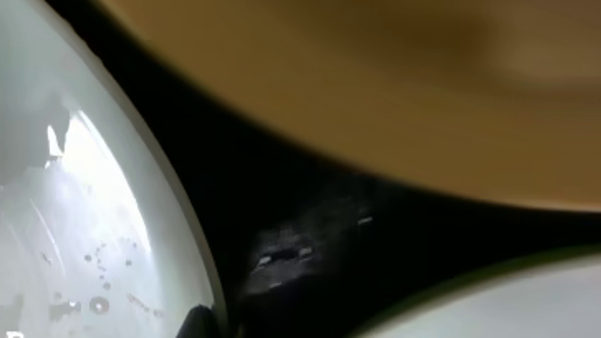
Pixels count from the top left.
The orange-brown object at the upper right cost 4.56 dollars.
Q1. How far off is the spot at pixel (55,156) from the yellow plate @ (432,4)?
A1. 7.3 cm

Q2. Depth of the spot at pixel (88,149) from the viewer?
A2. 9.6 cm

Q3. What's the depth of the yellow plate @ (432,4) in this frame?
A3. 9.3 cm

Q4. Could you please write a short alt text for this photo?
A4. Close-up of rounded white and orange-brown dish-like surfaces against a dark background.

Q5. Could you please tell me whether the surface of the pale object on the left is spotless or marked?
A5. It is marked with small spots that look like droplets.

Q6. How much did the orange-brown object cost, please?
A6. 4.56 dollars

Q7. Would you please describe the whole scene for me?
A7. This is a blurry close-up of three smooth, curved objects that look like dishes, with a dark gap between them. The one at the upper right is orange-brown, while those at the left and lower right are pale. The left one is shiny and has small spots on it.

